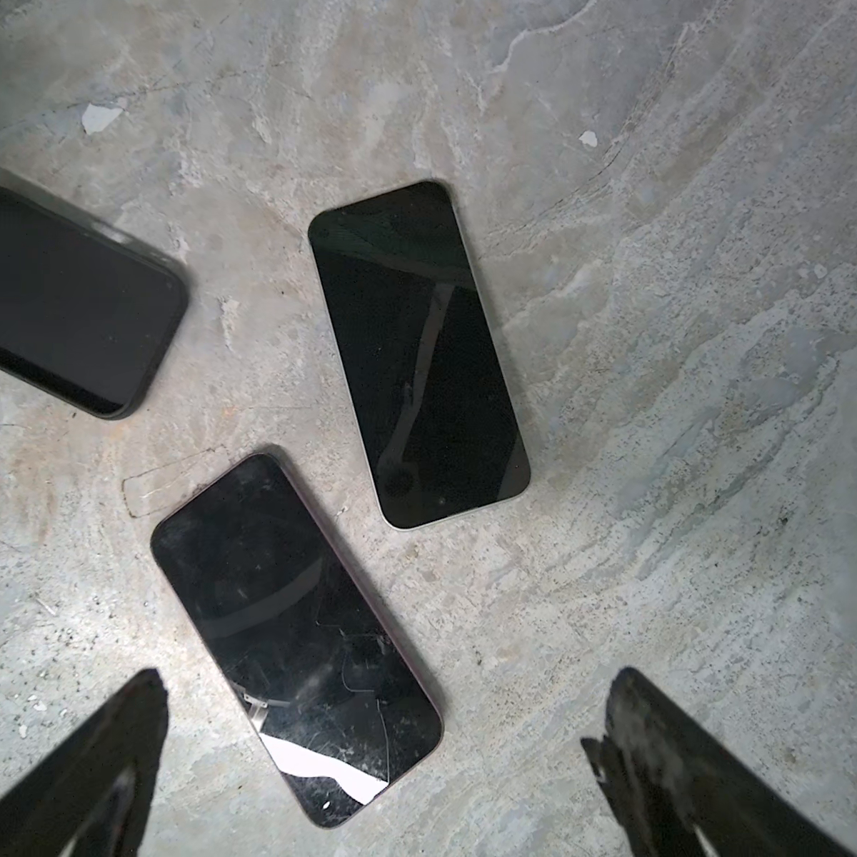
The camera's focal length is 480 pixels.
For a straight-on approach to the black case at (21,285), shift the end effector 17.7 cm to the left and 3.6 cm up.
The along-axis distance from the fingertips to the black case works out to 18.2 cm.
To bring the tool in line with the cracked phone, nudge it left.
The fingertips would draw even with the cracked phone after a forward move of 9.1 cm.
